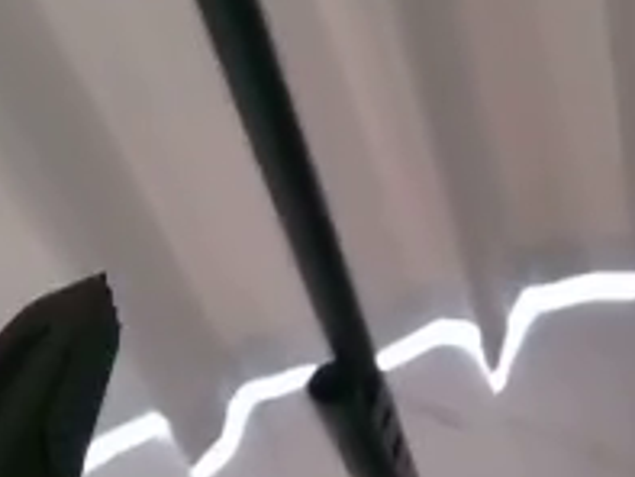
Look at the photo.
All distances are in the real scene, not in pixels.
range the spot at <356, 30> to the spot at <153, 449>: 0.7 m
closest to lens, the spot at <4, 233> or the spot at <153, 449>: The spot at <4, 233>
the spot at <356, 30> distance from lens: 1.2 m
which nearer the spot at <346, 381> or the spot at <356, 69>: The spot at <346, 381>
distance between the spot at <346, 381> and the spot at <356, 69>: 0.8 m
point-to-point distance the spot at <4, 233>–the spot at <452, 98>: 0.5 m
